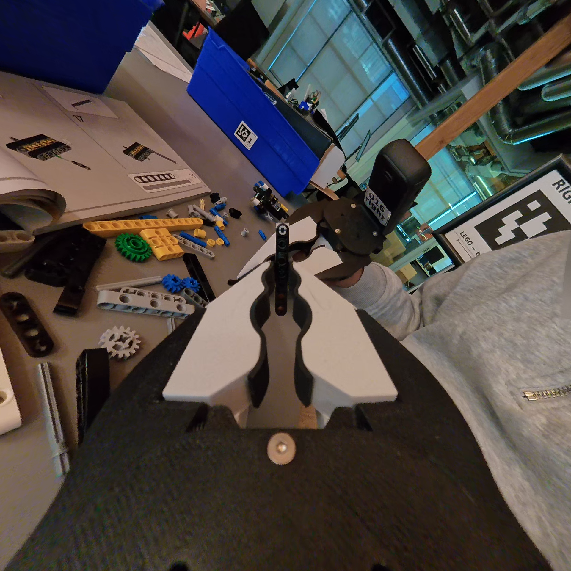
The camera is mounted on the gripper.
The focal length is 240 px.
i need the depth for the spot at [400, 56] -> 4.4 metres
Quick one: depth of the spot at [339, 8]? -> 4.6 metres
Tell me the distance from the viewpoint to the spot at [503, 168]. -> 3.4 metres
